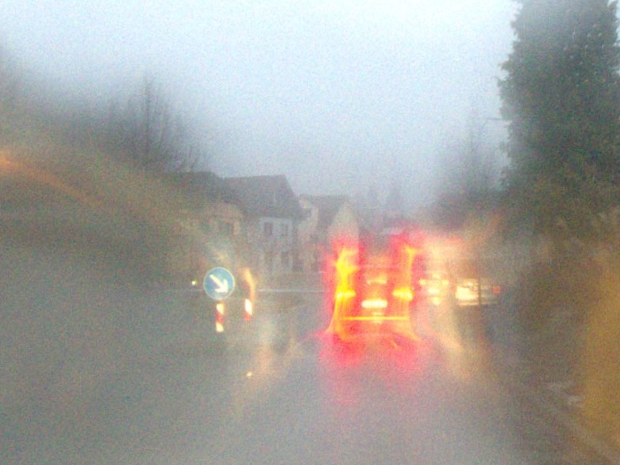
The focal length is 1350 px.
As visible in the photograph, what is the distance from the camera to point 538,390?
54.5ft

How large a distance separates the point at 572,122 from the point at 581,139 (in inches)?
20.9

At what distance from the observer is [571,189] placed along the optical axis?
36.9 m

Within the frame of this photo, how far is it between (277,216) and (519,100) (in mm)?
14352

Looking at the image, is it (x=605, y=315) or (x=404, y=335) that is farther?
(x=404, y=335)

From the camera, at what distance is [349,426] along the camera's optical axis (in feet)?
44.1

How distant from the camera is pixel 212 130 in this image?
25951 mm

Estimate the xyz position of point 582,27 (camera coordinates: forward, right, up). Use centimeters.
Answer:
(3783, 765, 550)

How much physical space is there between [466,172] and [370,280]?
531 inches

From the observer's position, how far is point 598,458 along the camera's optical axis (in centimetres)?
1090

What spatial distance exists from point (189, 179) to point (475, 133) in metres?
16.1

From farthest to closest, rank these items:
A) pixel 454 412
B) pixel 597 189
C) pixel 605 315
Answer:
pixel 597 189 → pixel 454 412 → pixel 605 315

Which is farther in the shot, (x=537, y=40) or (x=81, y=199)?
(x=81, y=199)

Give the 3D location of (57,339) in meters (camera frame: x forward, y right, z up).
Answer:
(33.97, -6.33, -2.55)

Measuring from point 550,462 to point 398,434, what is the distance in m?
2.01

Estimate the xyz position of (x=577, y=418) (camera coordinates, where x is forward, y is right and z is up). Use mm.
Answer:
(12799, 2557, -1702)

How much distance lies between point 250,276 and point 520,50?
15.2m

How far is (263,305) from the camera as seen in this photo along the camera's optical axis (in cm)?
3255

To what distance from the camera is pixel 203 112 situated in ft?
85.1

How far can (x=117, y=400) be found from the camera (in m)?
16.9

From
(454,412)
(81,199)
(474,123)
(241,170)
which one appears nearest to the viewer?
(454,412)

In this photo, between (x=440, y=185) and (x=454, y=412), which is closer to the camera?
(x=454, y=412)

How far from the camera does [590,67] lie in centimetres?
3741
